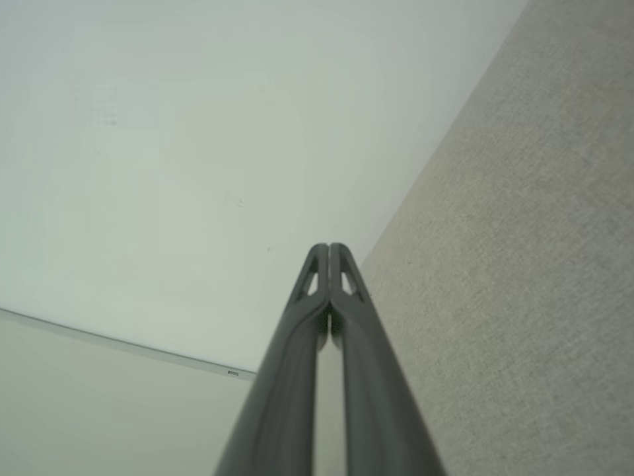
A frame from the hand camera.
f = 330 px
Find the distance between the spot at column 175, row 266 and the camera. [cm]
The spot at column 175, row 266 sits about 86.6 centimetres away.

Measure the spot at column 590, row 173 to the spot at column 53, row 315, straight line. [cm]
roughly 132.7 centimetres

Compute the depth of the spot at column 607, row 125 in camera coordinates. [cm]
Somewhere near 17.5 centimetres.

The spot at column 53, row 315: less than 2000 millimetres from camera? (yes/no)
yes

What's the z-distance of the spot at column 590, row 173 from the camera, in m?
Close to 0.177 metres.

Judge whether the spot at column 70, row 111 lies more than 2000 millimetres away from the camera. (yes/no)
no

